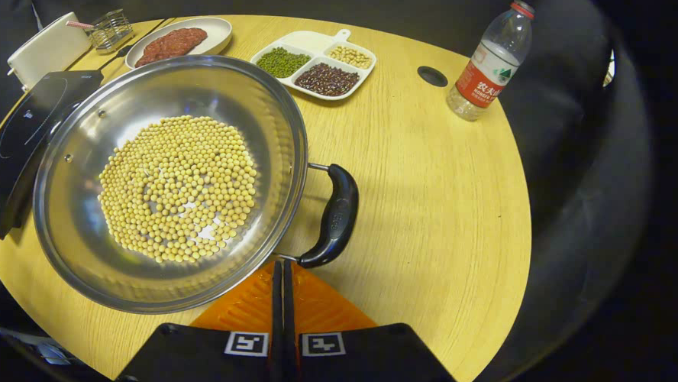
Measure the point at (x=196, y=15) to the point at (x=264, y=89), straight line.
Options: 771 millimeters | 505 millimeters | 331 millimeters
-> 505 millimeters
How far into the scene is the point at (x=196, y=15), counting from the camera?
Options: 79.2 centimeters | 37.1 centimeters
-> 37.1 centimeters
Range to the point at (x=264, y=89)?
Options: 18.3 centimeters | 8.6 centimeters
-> 18.3 centimeters
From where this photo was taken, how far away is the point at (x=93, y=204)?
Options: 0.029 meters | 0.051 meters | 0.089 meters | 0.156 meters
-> 0.156 meters
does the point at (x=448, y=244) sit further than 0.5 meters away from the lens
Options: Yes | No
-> No
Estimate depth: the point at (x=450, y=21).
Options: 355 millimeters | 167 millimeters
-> 355 millimeters
